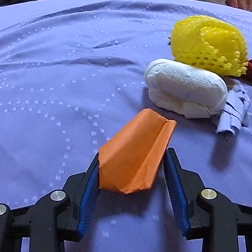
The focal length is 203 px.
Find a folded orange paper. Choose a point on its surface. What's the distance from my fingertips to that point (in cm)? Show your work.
Where the fingertips would meet: at (132, 160), depth ≈ 13.1 cm
Folded orange paper: at (135, 149), depth ≈ 11.2 cm
Ahead = object depth - fingertip depth = 11.2 - 13.1 = -1.9 cm
Right of the fingertips ≈ 0.2 cm
Down from the fingertips ≈ -1.1 cm
Straight-line distance = √(ahead² + right² + down²) = √((-1.9)² + 0.2² + (-1.1)²) = 2.2 cm
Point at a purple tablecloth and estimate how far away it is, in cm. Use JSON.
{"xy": [0, 100], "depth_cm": 16.8}
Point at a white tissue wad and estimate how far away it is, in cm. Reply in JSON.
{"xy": [185, 90], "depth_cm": 14.4}
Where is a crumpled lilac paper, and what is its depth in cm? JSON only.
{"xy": [232, 110], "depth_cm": 13.9}
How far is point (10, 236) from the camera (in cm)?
5.5
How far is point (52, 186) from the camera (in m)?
0.12
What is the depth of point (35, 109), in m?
0.16
